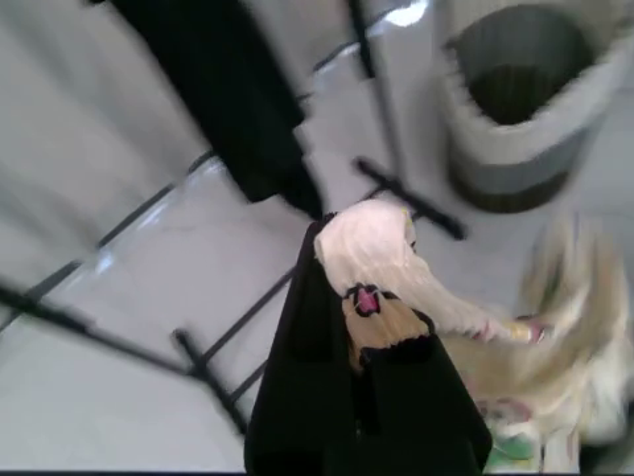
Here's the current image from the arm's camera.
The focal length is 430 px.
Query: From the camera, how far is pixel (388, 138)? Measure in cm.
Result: I'd say 96.7cm.
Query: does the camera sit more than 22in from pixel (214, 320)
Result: yep
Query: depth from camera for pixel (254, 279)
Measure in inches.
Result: The camera is 47.7in from pixel (254, 279).
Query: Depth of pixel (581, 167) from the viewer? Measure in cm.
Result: The camera is 108.3cm from pixel (581, 167).
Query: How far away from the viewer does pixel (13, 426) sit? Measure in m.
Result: That's 1.207m.
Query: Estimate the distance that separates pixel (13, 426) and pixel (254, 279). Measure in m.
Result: I get 0.825m.
